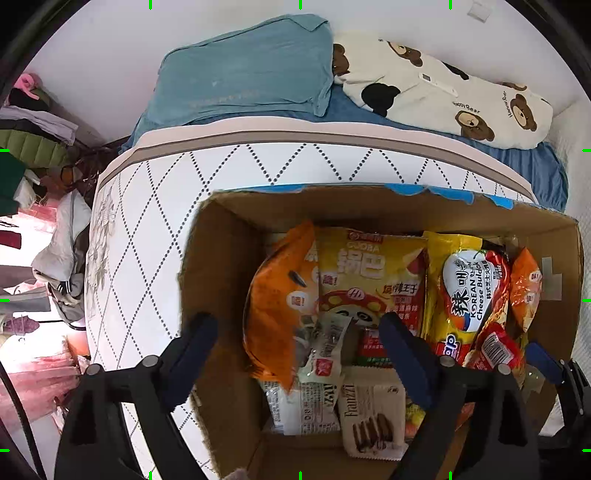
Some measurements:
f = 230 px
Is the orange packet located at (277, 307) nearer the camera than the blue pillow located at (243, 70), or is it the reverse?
The orange packet.

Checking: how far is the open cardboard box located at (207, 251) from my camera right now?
About 4.3 inches.

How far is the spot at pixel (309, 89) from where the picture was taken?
About 24.0 inches.

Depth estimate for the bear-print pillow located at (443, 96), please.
About 21.8 inches.

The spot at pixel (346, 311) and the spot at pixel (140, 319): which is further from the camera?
The spot at pixel (140, 319).

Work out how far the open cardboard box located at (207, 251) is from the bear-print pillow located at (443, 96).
About 35.7 inches.

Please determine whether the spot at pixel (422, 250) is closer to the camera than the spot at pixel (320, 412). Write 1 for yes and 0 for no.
0

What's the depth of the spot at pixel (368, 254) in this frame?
About 6.8 inches.

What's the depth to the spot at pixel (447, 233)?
About 6.8 inches.

